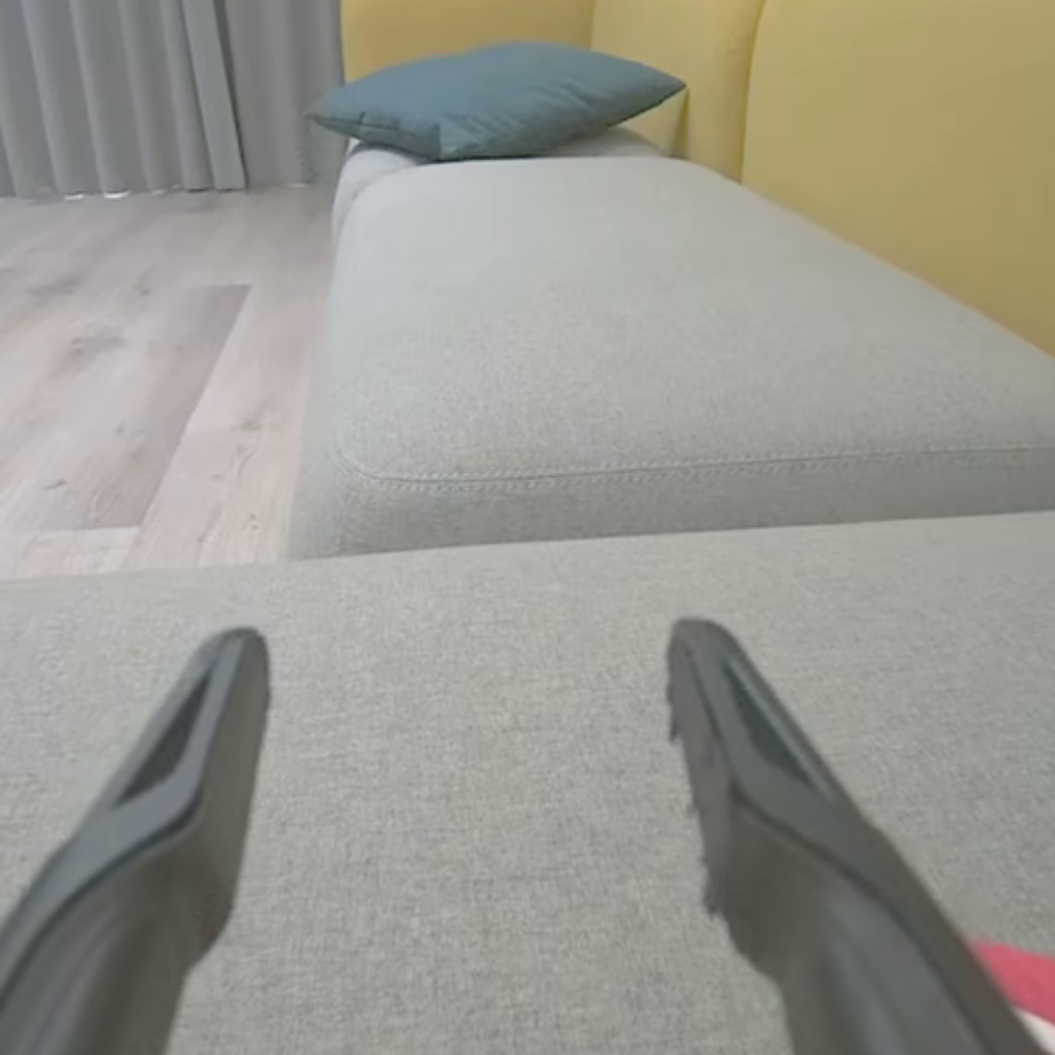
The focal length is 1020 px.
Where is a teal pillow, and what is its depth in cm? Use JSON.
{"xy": [505, 100], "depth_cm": 159.5}
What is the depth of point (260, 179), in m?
3.60
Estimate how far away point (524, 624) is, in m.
0.39
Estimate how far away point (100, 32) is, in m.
3.33
